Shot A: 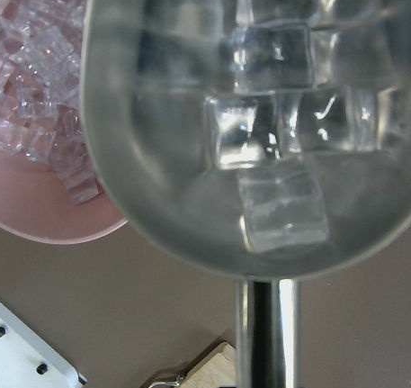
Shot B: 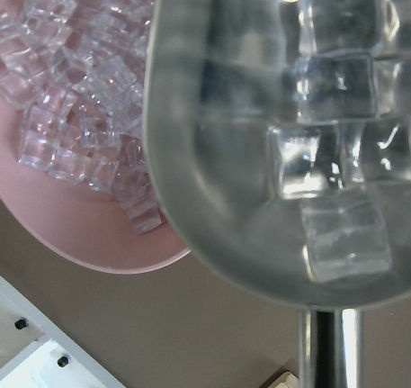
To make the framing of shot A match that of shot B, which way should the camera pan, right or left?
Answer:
Left
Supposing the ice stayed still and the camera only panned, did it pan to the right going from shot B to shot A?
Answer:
Yes
